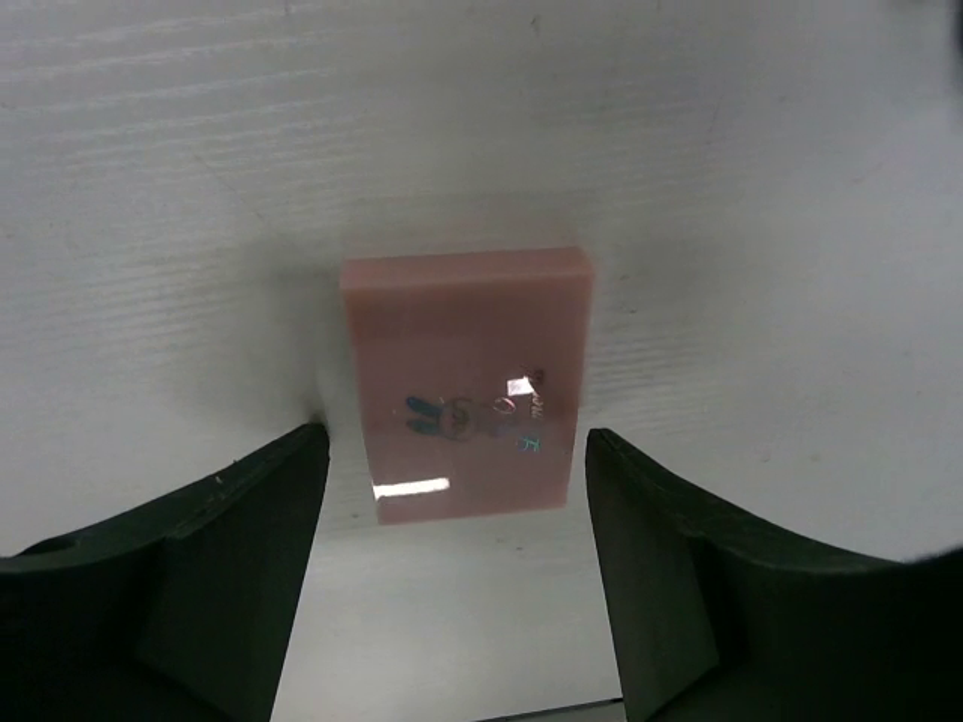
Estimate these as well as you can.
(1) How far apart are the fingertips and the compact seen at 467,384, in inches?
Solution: I estimate 0.9 in.
